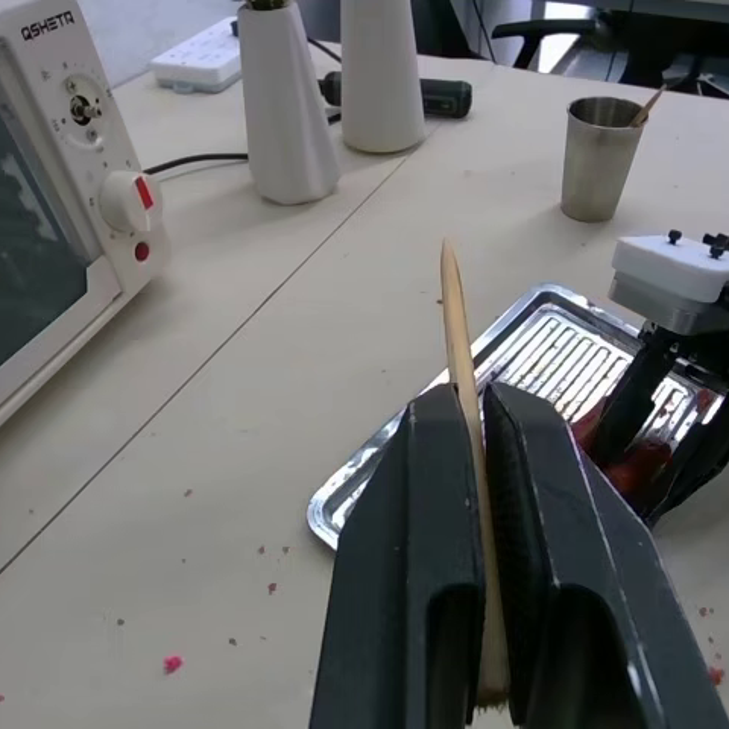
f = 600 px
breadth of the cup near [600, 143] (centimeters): 4.9
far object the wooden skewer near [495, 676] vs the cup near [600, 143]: cup
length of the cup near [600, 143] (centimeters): 9.4
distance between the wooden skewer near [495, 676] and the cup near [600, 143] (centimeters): 43.6
